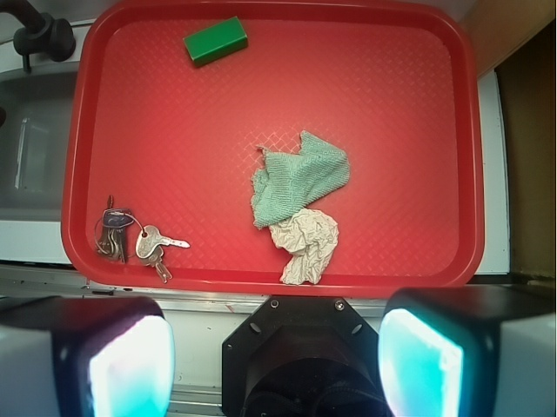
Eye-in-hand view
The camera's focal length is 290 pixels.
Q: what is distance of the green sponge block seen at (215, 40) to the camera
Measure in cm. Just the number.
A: 30.3
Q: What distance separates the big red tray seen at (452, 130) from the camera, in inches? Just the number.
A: 12.0
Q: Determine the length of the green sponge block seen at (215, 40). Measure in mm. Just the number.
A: 66
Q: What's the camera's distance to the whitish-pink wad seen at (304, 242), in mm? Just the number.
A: 277
